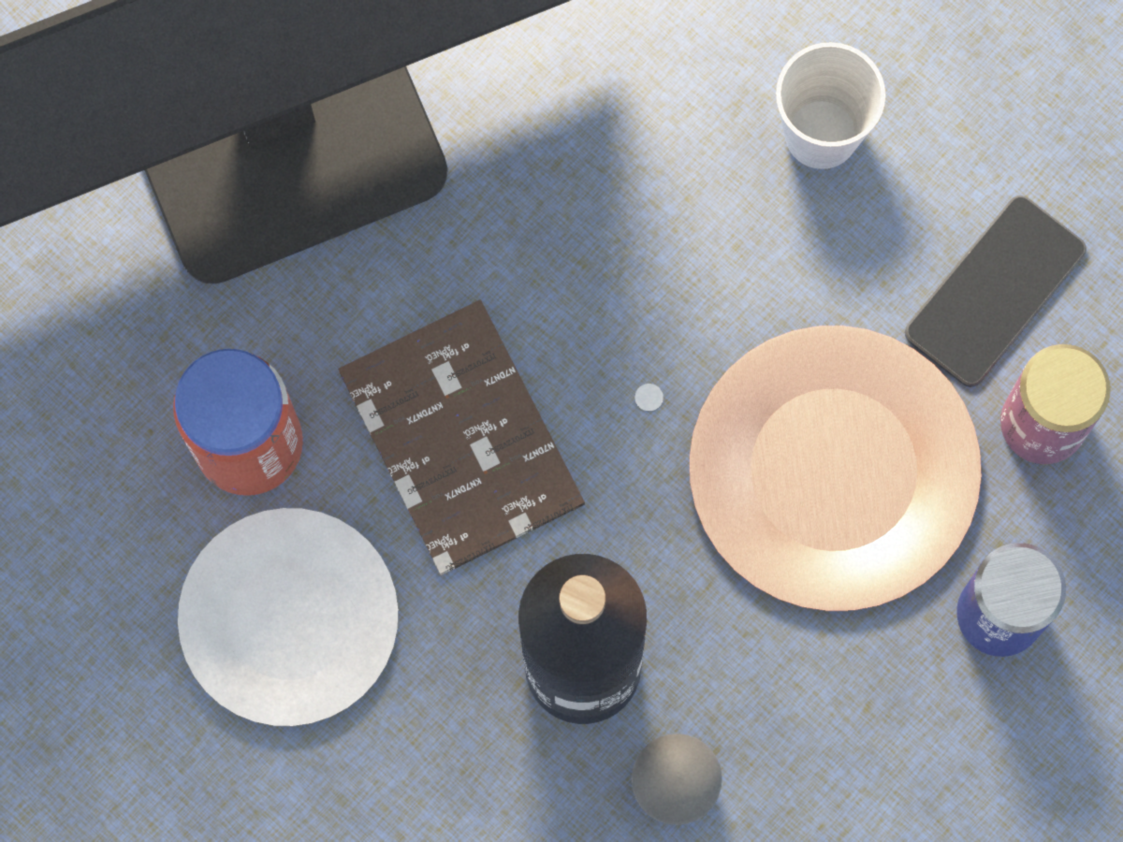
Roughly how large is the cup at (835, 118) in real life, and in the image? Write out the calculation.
Physical size: about 9.1 cm
Edges: (819, 44), (845, 160)
Apparent size = sqrt((845 - 819)^2 + (160 - 44)^2) = 119 px
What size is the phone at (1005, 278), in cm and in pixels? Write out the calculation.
Physical size: about 14.8 cm
Edges: (936, 363), (1054, 219)
Apparent size = sqrt((1054 - 936)^2 + (363 - 219)^2) = 186 px
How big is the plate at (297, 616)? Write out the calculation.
Physical size: about 16.5 cm
Edges: (178, 616), (397, 616)
Apparent size = 397 - 178 = 219 px
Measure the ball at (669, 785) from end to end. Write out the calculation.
Physical size: about 6.6 cm
Edges: (644, 811), (708, 747)
Apparent size = sqrt((708 - 644)^2 + (811 - 747)^2) = 91 px
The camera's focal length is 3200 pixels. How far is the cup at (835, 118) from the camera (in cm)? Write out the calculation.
Distance = focal length * physical size / apparent size = 3200 * 9.1 / 119 = 244.7 cm
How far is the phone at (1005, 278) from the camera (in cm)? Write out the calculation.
Distance = focal length * physical size / apparent size = 3200 * 14.8 / 186 = 254.6 cm
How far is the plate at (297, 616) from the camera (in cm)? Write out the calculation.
Distance = focal length * physical size / apparent size = 3200 * 16.5 / 219 = 241.1 cm
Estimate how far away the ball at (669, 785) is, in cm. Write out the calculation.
Distance = focal length * physical size / apparent size = 3200 * 6.6 / 91 = 232.1 cm
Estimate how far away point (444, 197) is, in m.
2.49
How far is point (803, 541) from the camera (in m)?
2.43
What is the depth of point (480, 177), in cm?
249.8
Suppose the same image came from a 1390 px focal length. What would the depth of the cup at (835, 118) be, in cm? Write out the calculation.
Distance = focal length * physical size / apparent size = 1390 * 9.1 / 119 = 106.3 cm
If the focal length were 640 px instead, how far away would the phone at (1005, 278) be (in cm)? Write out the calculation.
Distance = focal length * physical size / apparent size = 640 * 14.8 / 186 = 50.9 cm
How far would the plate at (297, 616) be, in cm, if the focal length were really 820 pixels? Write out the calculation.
Distance = focal length * physical size / apparent size = 820 * 16.5 / 219 = 61.8 cm
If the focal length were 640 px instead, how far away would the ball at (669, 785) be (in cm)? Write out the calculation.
Distance = focal length * physical size / apparent size = 640 * 6.6 / 91 = 46.4 cm
